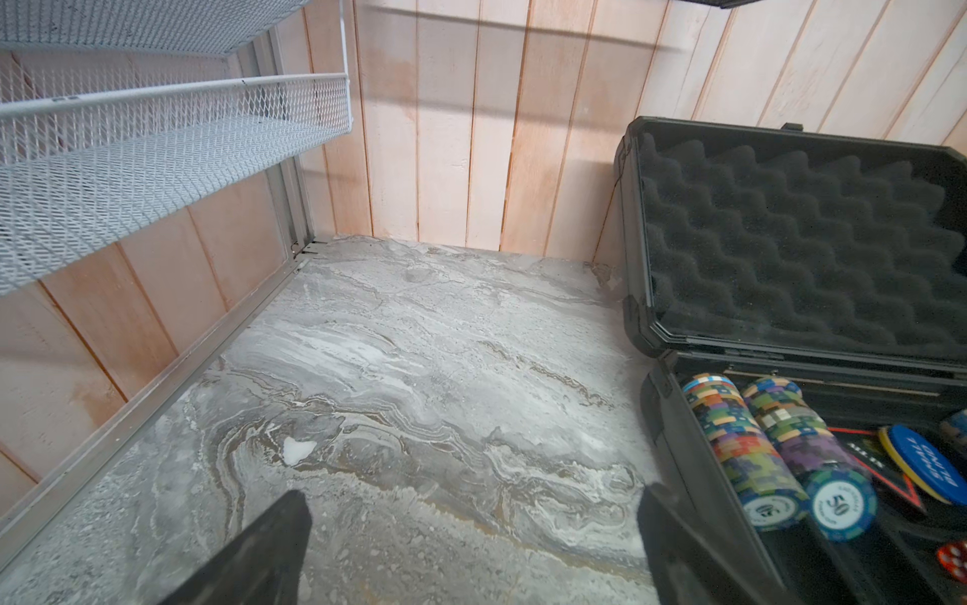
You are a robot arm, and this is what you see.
Tell me how far the end effector's fingertips are from the larger dark grey case at (795, 236). (in cm) Return JSON. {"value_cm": 37.5}
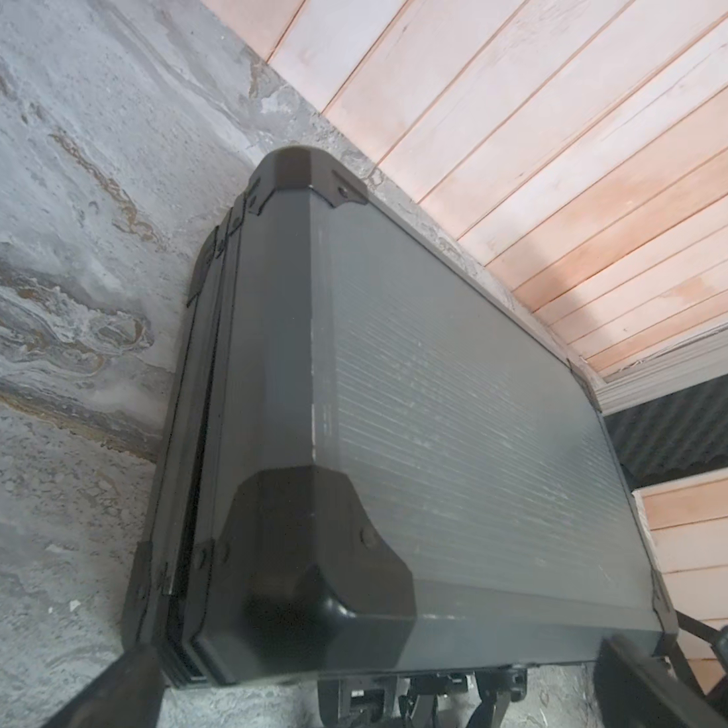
Tell me how far the end effector's fingertips are from the case at (442, 448). (in cm) Return JSON. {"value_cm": 10.4}
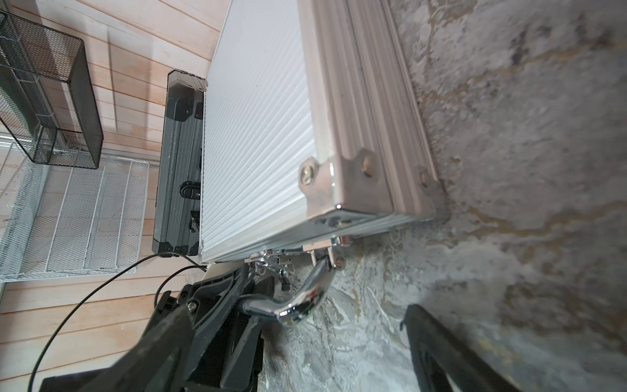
Tell me how far the end effector's fingertips are from the chrome handle at (298, 298). (in cm) Return JSON. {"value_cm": 1.9}
